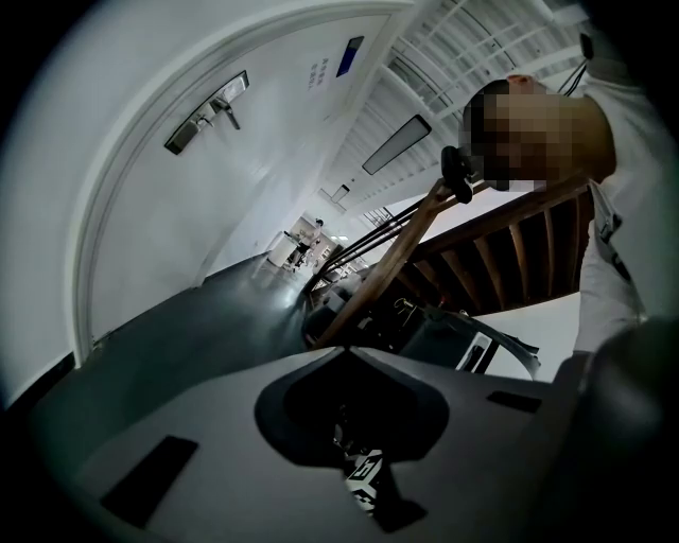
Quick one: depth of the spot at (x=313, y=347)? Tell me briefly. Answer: The spot at (x=313, y=347) sits about 1.43 metres away.
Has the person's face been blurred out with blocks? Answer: Yes, it's pixelated
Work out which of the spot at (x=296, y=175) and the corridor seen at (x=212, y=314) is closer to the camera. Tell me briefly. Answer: That would be the corridor seen at (x=212, y=314).
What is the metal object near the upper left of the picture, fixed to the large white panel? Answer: A door handle
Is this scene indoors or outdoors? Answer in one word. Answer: Indoors
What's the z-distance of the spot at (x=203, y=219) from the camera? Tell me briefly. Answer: The depth is 0.68 metres.
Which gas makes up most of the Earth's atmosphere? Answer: Nitrogen
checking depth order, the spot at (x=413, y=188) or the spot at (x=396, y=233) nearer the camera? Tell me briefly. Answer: Going with the spot at (x=396, y=233).
